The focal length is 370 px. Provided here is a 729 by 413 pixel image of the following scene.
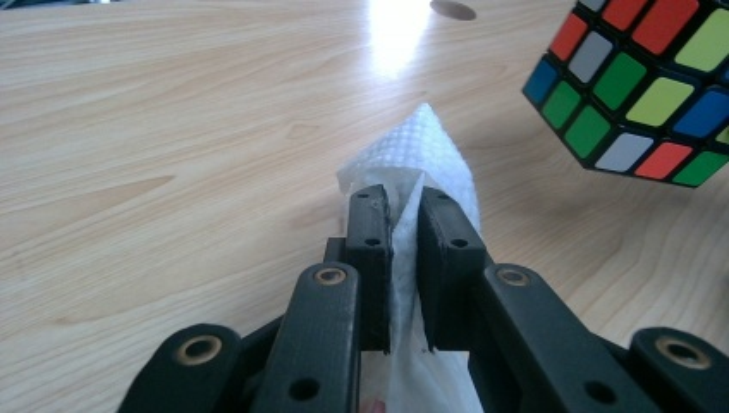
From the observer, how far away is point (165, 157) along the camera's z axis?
0.186 m

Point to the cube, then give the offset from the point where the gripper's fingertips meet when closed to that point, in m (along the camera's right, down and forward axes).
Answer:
(642, 85), offset (0.074, -0.044, -0.002)

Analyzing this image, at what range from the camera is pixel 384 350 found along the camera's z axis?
0.262ft

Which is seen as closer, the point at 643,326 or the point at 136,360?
the point at 136,360

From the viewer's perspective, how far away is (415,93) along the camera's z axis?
26.3 cm

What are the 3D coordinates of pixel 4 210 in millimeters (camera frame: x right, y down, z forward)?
(-148, 2, 153)

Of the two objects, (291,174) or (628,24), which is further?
(291,174)

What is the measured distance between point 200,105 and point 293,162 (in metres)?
0.070

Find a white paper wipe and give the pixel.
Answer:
[422, 147]

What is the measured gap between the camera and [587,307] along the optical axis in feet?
0.553

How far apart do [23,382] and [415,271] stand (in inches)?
5.03

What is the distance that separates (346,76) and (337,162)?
0.090 m

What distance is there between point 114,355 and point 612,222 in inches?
9.56

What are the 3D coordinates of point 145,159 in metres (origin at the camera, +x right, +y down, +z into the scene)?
(-0.108, -0.024, 0.183)

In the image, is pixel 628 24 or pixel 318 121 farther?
pixel 318 121

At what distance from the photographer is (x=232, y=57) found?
25.5 cm

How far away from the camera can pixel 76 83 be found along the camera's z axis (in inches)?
8.34

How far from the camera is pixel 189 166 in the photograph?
0.607ft

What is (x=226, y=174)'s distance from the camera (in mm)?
185
